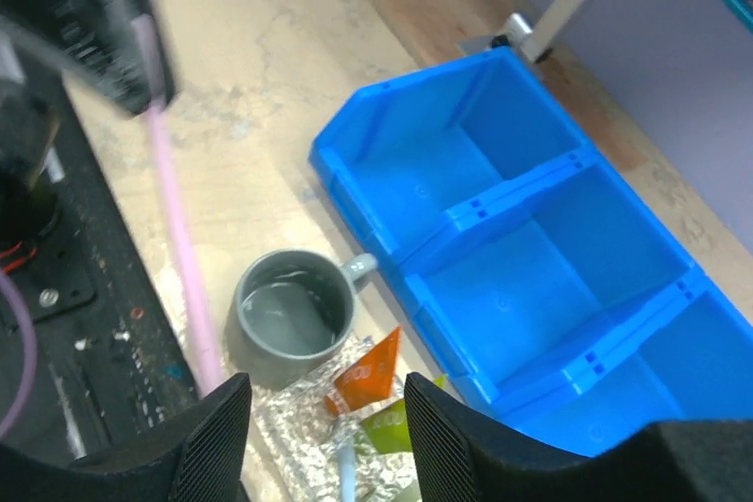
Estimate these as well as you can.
In this image, the blue three-compartment bin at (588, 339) sits on the gripper's right.
The off-center distance of the grey mug from the gripper centerline is 32 mm left.
Measured along the approach axis, the fingertips are short of the blue three-compartment bin by 167 mm.
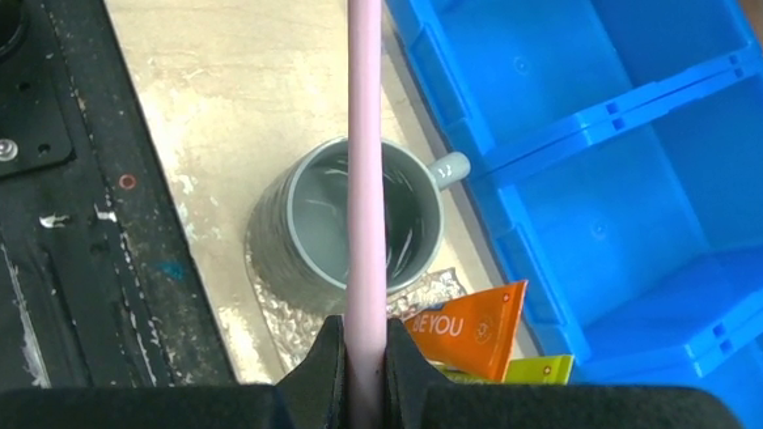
In this image, the blue three-compartment bin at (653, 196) sits on the gripper's right.
Measured along the approach axis, the fingertips are short of the blue three-compartment bin by 278 mm.
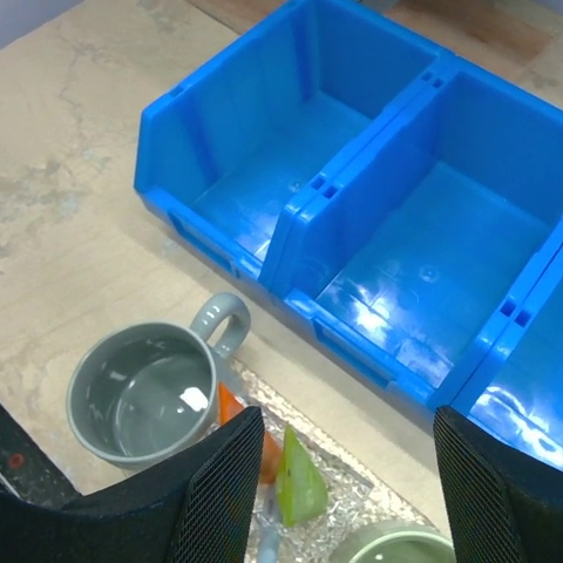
In this image, the blue three-compartment bin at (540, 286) sits on the gripper's right.
Measured along the approach axis, the fingertips are short of the blue three-compartment bin by 153 mm.
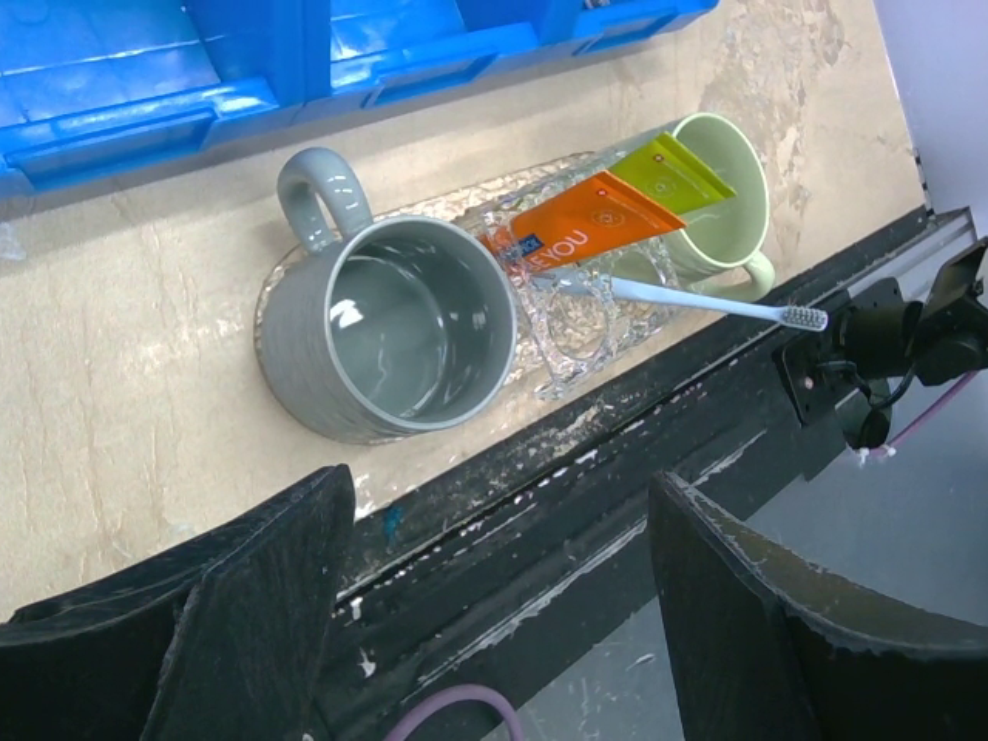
In this image, the grey mug sits on the gripper's left.
Measured along the approach axis, the fingertips are short of the orange toothpaste tube by 153 mm.
